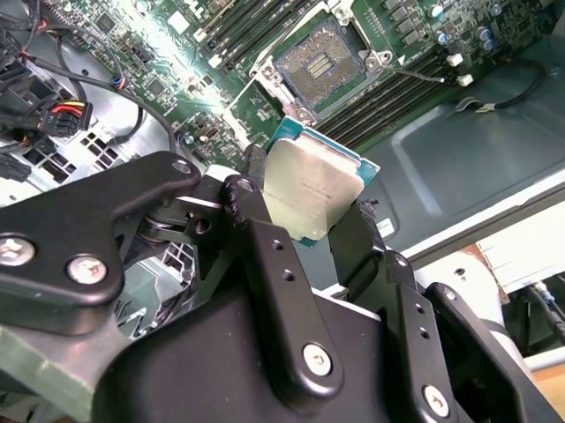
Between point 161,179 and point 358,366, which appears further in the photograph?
point 161,179

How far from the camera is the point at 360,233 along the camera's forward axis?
0.136 m

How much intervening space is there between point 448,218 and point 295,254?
0.163 metres

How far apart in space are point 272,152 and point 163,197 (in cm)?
5.9

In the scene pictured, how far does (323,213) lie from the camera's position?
154 millimetres

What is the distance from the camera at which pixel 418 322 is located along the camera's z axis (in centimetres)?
8.9

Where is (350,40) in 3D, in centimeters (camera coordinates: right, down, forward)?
(5.5, -13.4, 27.5)

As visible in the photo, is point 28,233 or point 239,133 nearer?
point 28,233

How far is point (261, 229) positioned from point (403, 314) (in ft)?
0.139

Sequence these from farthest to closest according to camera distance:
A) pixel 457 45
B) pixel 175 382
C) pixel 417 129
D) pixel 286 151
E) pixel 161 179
pixel 417 129, pixel 457 45, pixel 286 151, pixel 161 179, pixel 175 382

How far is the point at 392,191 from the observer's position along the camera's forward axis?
271 mm

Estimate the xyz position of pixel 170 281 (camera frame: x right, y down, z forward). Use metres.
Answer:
(-0.104, 0.068, 0.328)

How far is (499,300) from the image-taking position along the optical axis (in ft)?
1.322

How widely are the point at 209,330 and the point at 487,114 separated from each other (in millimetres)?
278

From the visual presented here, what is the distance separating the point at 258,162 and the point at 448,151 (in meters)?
0.187

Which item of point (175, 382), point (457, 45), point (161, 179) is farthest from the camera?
point (457, 45)

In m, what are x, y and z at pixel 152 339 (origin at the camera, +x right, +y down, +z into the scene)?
(-0.022, 0.022, 0.059)

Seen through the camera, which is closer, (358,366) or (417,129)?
(358,366)

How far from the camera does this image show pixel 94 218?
0.072 metres

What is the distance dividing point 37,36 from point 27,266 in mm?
305

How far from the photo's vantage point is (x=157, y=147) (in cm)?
34.9

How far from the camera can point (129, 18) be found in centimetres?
27.1

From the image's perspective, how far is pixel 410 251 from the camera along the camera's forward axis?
20.8 cm
